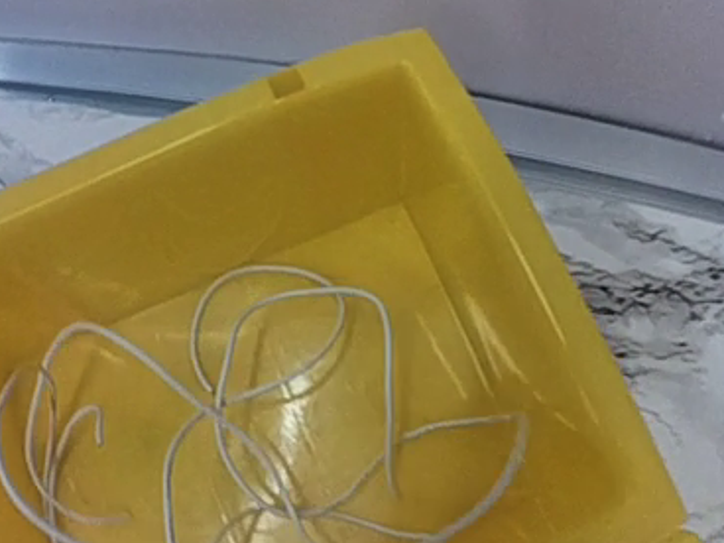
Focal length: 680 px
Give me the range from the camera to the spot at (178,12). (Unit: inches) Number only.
8.8
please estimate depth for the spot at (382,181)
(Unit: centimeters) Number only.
19.2
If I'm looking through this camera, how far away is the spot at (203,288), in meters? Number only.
0.207
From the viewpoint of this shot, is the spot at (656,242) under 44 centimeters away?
Yes.
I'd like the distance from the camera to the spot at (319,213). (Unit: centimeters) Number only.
19.4
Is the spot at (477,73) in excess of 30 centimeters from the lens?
No.
